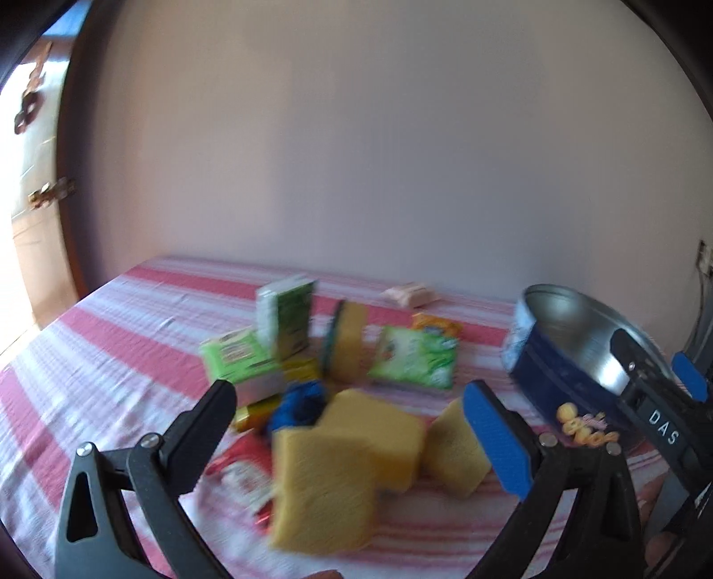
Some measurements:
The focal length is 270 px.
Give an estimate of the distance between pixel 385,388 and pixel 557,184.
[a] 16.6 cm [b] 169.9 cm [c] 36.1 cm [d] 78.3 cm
c
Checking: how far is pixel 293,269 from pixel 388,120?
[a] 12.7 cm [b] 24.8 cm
b
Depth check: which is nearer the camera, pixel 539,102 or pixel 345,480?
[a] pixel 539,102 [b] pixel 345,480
b
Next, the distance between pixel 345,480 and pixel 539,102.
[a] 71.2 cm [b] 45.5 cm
b
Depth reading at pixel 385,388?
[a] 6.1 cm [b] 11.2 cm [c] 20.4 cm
c
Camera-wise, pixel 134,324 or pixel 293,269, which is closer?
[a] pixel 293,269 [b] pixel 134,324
b
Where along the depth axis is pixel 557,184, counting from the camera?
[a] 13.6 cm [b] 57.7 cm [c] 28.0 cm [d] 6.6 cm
c
